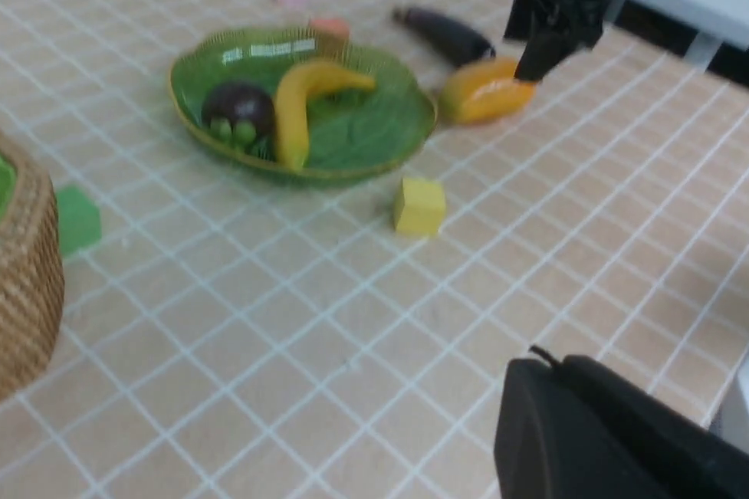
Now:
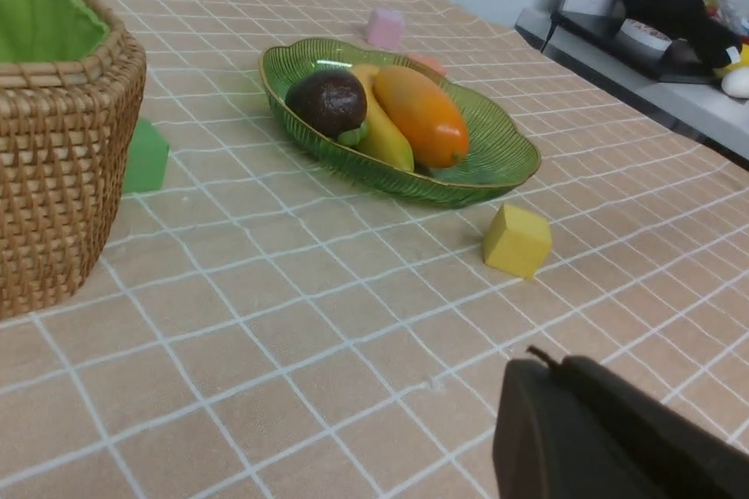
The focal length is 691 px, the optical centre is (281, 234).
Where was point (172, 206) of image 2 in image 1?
[113, 254]
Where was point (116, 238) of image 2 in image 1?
[71, 302]
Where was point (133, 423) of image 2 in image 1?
[112, 469]
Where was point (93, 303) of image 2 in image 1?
[63, 371]
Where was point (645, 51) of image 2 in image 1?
out of view
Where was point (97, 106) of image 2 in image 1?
[18, 258]
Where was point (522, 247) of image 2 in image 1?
[421, 215]
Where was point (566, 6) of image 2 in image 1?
out of view
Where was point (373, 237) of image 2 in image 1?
[294, 232]
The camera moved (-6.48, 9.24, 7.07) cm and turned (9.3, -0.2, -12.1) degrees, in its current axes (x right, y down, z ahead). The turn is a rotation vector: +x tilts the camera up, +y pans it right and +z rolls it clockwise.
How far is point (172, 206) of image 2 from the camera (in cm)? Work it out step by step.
Same point in image 1: (113, 254)
Lens distortion: small
Corrected for the turn = (113, 254) rotated by (-9.3, 0.2, 12.1) degrees = (101, 331)
Parallax in y = 331 - 206 = 125 px
Pixels from centre = 331 - 234 = 97 px
Depth = (focal length * move down - pixels from centre * move ahead) / parallax = (691 * 9.24 - 97 * 7.07) / 125 = (6384.84 - 685.79) / 125 = 5699.05 / 125 = 45.6 cm
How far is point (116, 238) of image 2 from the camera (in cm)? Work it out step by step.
Same point in image 1: (71, 302)
Lens distortion: small
Corrected for the turn = (71, 302) rotated by (-9.3, 0.2, 12.1) degrees = (47, 370)
Parallax in y = 370 - 238 = 132 px
Pixels from centre = 370 - 234 = 136 px
Depth = (focal length * move down - pixels from centre * move ahead) / parallax = (691 * 9.24 - 136 * 7.07) / 132 = (6384.84 - 961.52) / 132 = 5423.32 / 132 = 41.1 cm
